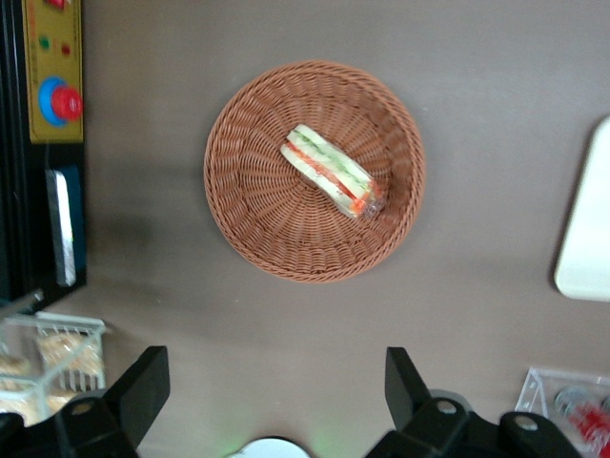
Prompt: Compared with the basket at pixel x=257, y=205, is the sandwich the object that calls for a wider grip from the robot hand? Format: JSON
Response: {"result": "no"}

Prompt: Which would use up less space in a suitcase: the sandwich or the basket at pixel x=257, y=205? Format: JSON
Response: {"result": "the sandwich"}

